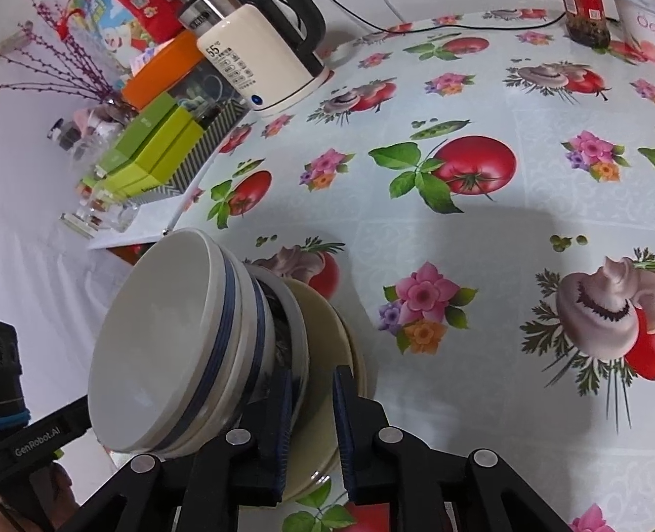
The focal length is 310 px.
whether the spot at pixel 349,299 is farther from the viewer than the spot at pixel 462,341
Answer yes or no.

Yes

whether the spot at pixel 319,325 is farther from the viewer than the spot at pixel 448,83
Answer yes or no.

No

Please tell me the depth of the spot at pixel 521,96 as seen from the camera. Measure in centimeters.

21.9 cm

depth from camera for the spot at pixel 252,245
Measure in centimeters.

29.4 cm

